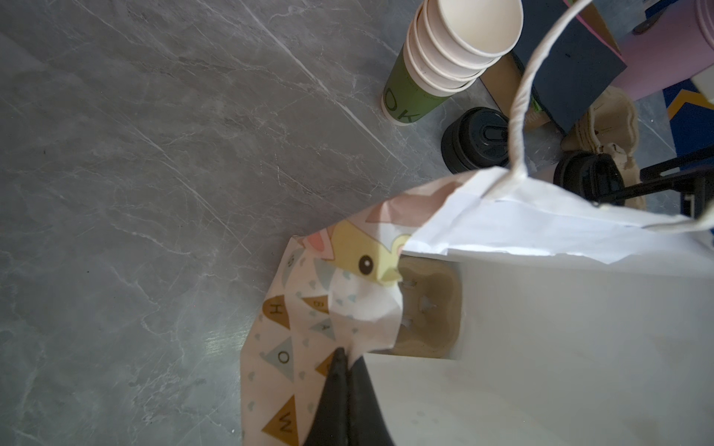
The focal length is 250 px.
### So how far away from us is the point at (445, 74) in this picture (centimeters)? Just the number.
24.2

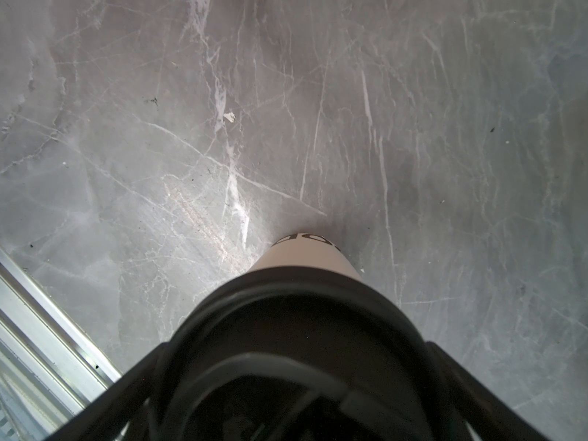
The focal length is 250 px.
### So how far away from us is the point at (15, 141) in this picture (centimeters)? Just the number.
18.0

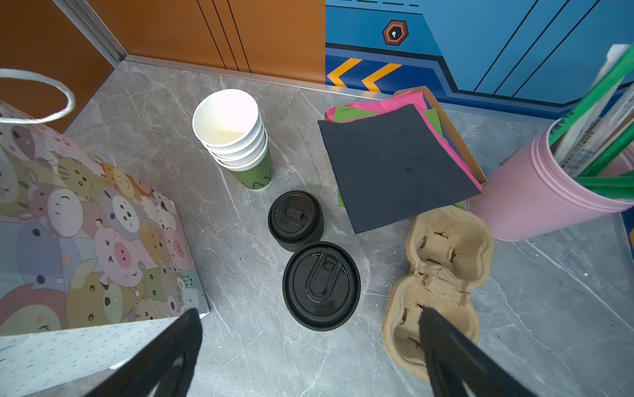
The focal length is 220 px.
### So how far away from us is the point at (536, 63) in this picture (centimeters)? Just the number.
39.4

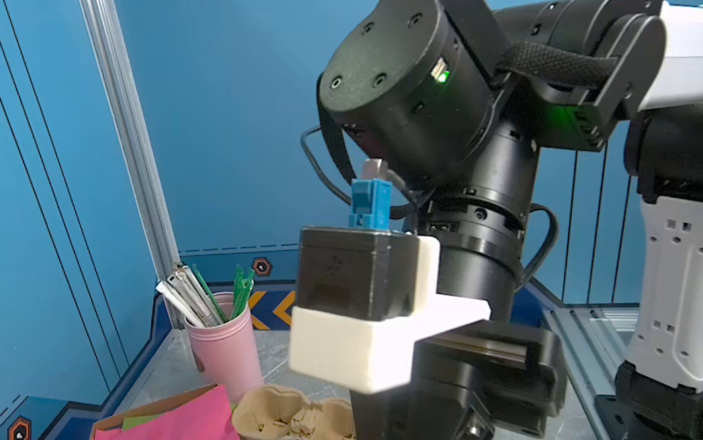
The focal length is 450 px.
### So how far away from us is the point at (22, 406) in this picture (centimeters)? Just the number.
54.0

